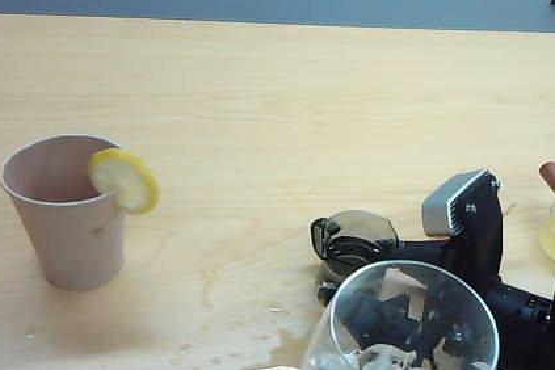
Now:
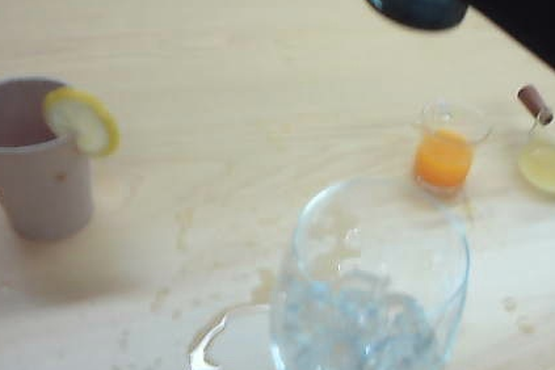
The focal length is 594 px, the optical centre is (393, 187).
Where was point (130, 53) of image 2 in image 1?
[169, 112]
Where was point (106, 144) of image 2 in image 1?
[146, 203]
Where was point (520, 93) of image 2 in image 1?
[541, 169]
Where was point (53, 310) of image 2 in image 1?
[76, 360]
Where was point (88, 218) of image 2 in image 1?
[118, 270]
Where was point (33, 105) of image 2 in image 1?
[79, 162]
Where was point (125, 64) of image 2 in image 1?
[164, 123]
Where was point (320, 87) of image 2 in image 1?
[348, 152]
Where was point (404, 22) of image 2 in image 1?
moved
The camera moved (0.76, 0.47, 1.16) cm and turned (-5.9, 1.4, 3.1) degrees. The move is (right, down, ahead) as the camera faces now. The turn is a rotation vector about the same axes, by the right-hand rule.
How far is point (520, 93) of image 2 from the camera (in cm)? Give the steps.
Match in image 1: (541, 169)
Lens distortion: small
Corrected for the turn = (541, 169) rotated by (5.9, -1.4, -3.1) degrees = (524, 100)
Parallax in y = 100 - 93 = 7 px, too small to triangulate
Estimated depth ≈ 59.3 cm
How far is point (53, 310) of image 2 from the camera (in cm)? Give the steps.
Match in image 1: (76, 360)
Lens distortion: small
Corrected for the turn = (76, 360) rotated by (5.9, -1.4, -3.1) degrees = (74, 314)
Parallax in x = 74 - 53 = 21 px
Pixels from centre = 74 - 393 = -319 px
Depth = (focal length * move right - pixels from centre * move ahead) / parallax = (594 * 0.76 - (-319) * 1.16) / 21 = (451.44 - (-370.04)) / 21 = 821.48 / 21 = 39.1 cm
